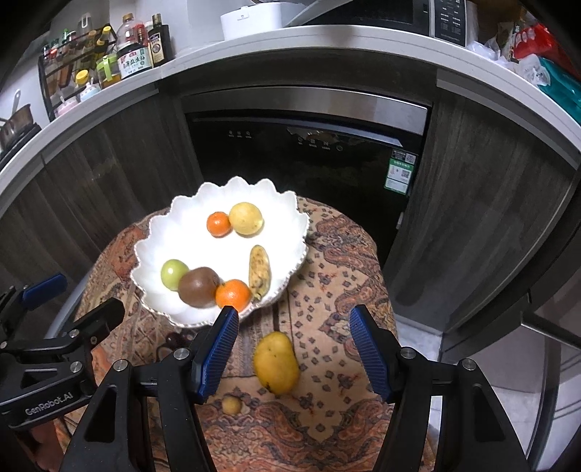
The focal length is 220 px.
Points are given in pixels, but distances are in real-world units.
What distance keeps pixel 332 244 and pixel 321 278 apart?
71mm

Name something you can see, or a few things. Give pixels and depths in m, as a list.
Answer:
- small yellow fruit (231, 404): 0.208 m
- white scalloped plate (159, 225): 0.358 m
- yellow mango (275, 362): 0.228 m

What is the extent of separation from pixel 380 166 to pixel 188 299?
38.9cm

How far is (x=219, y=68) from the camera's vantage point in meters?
0.351

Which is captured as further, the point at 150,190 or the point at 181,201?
the point at 150,190

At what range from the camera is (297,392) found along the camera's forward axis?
9.03 inches

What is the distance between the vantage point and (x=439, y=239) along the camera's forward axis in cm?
41.0

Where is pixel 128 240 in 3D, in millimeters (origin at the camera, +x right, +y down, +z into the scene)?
(-386, -20, 420)

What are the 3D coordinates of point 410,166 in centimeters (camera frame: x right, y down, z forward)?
(20.7, -14.7, 33.9)

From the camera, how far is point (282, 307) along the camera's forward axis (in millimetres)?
308

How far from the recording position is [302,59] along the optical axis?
282 millimetres

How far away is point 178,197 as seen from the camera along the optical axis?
1.256 feet

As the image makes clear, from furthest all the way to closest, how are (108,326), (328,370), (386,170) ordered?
1. (386,170)
2. (328,370)
3. (108,326)

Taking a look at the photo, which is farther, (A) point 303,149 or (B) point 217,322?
(A) point 303,149

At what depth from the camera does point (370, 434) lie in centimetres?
18.4

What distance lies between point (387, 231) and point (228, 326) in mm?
454

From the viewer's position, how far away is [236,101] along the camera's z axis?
1.335 feet

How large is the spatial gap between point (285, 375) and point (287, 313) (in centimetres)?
9.9
